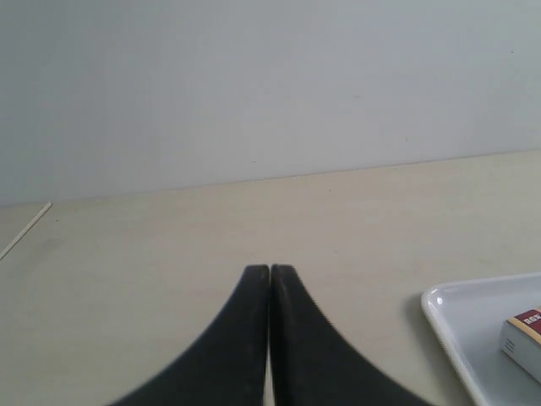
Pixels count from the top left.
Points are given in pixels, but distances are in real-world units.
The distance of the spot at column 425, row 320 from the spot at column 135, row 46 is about 527 millimeters.
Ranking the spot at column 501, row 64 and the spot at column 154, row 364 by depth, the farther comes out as the spot at column 501, row 64.
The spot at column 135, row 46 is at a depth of 617 millimeters.
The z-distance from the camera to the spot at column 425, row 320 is 384 millimeters.
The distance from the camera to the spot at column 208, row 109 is 664 millimeters.
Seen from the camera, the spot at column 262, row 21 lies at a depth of 606 millimeters.
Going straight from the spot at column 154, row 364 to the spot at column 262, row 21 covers 468 millimeters.
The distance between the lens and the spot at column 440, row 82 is 654 millimeters.
